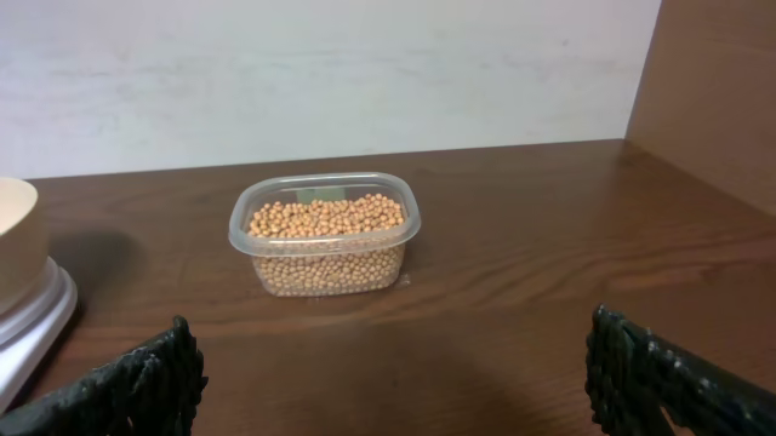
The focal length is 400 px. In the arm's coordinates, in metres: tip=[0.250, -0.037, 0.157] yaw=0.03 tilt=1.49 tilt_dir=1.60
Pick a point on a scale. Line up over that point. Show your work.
Scale: pixel (33, 321)
Where the gripper would land: below the picture
Error right in the picture ≈ -0.261 m
Error up in the picture ≈ 0.148 m
Picture right, in the arm's axes = (cos(yaw), sin(yaw)) = (cos(0.03), sin(0.03)) = (1.000, 0.030)
Picture up, in the arm's axes = (-sin(yaw), cos(yaw)) = (-0.030, 1.000)
Move = error right · picture right + error up · picture up = -0.261 · (1.000, 0.030) + 0.148 · (-0.030, 1.000) = (-0.265, 0.140) m
Target = tip + move = (0.250, -0.037) + (-0.265, 0.140) = (-0.015, 0.103) m
Distance to move = √((-0.265)² + 0.140²) = 0.300 m
Lined up before moving (within 0.02 m)? 0.300 ≥ 0.02, so no
